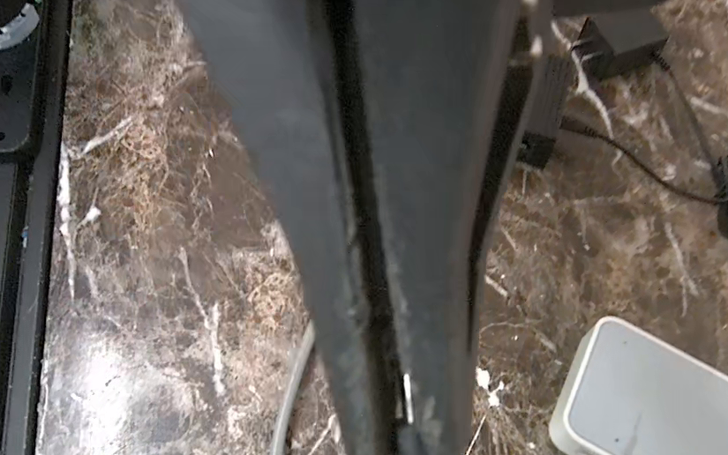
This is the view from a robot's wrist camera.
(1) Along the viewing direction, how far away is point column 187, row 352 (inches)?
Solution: 12.1 inches from the camera.
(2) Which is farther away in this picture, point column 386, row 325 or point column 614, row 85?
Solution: My answer is point column 614, row 85.
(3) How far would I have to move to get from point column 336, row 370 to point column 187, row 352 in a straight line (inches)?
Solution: I'd say 9.5 inches.
